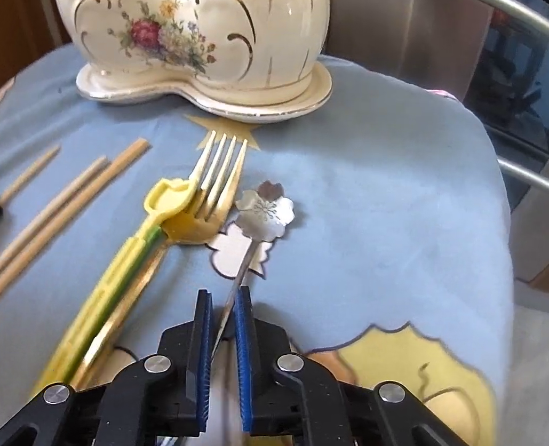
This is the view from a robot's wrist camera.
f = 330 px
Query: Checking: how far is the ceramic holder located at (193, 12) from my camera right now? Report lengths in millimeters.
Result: 131 millimeters
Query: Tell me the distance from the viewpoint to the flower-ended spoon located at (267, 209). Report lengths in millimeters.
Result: 159 millimeters
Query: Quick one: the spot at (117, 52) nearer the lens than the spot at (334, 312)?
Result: no
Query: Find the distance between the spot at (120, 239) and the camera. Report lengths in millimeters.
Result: 141 millimeters
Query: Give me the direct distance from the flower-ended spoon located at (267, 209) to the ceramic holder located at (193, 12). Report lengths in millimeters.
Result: 104 millimeters
